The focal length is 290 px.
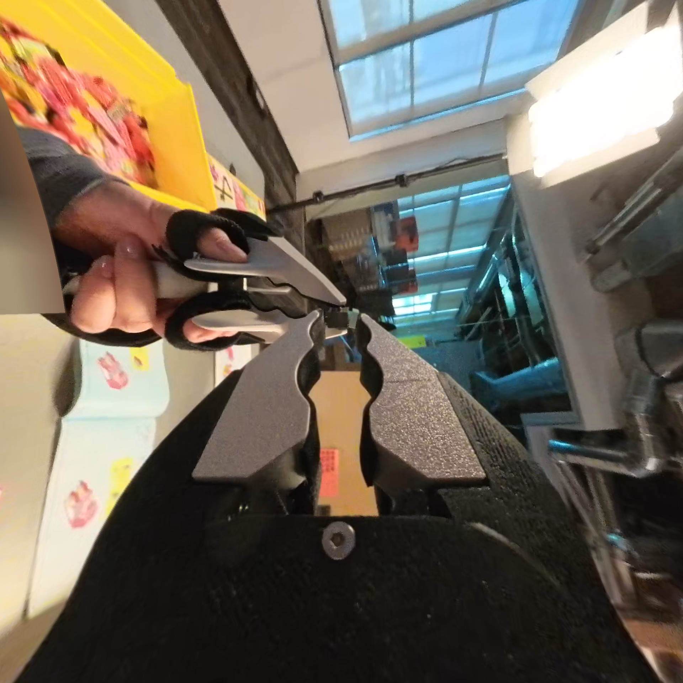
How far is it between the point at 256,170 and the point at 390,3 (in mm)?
2590

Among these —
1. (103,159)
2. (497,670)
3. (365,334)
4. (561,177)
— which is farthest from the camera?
(561,177)

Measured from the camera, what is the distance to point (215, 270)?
5.34 inches

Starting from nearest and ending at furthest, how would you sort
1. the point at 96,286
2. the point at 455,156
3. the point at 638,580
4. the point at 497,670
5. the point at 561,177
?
the point at 497,670, the point at 96,286, the point at 561,177, the point at 638,580, the point at 455,156

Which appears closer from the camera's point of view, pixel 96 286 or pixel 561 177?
pixel 96 286

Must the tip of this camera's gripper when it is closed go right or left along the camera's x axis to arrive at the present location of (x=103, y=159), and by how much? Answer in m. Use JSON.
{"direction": "left", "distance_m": 0.345}

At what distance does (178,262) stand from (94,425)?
34.3 cm

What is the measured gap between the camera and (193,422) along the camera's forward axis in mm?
78

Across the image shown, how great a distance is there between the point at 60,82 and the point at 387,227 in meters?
3.81

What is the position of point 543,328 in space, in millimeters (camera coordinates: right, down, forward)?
(2410, -150, 3415)

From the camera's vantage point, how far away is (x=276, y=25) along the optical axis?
2271mm

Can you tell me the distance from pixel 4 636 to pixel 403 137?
4.09m

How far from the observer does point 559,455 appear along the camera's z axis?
2867 mm

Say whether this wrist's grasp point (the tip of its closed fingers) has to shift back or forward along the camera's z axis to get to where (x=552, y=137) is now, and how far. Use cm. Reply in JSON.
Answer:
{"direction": "forward", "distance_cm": 65.4}

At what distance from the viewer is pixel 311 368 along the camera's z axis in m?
0.10

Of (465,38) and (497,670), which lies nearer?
(497,670)

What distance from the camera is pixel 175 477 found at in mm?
64

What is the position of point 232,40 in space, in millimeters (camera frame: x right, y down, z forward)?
(-904, -2492, 2369)

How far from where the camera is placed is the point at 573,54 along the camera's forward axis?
71.1cm

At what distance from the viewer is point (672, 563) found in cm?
220.5

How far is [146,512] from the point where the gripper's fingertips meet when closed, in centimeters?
11.4

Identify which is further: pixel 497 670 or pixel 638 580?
pixel 638 580

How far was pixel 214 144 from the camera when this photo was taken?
0.70 meters

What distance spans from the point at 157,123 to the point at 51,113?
0.556 feet

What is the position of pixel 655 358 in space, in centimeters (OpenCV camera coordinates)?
(226.8, 12.5, 207.0)

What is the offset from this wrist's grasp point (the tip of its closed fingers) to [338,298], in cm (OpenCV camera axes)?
(-0.1, -0.8, -1.0)
